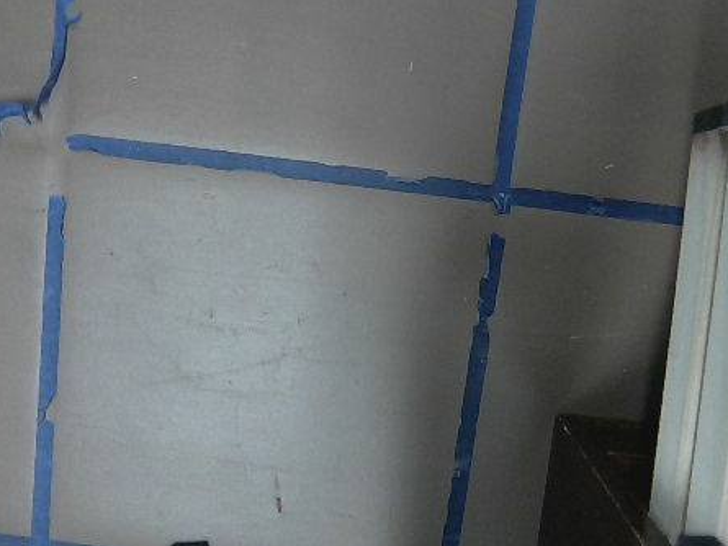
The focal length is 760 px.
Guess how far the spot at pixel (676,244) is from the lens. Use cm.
41.2
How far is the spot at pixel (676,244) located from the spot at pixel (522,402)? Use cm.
12.2
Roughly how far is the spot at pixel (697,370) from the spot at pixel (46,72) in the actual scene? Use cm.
35.1
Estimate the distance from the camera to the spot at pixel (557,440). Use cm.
41.8
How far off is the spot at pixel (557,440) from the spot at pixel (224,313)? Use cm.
19.8
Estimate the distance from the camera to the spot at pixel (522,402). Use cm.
42.8
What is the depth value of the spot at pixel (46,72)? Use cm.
41.0
